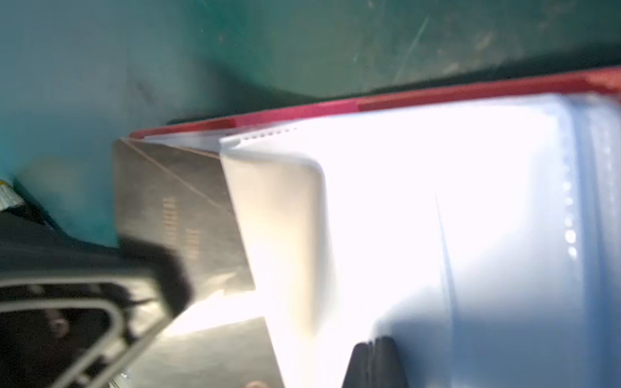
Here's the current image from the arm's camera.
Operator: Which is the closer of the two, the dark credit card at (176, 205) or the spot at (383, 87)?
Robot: the spot at (383, 87)
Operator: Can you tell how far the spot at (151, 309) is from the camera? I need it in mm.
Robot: 120 millimetres
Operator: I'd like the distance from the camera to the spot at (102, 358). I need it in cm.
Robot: 12.3 centimetres
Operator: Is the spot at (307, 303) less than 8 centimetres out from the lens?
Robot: no
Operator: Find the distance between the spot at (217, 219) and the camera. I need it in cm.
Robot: 10.8 centimetres
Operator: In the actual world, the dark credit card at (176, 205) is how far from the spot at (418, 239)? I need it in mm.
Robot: 71 millimetres
